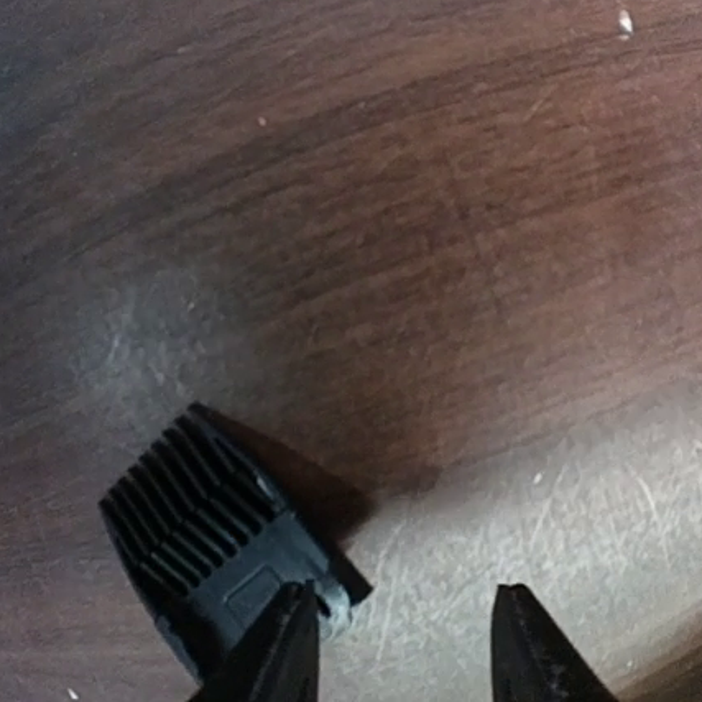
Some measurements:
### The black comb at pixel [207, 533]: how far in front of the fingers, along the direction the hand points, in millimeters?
about 23mm

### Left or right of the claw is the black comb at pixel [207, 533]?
left

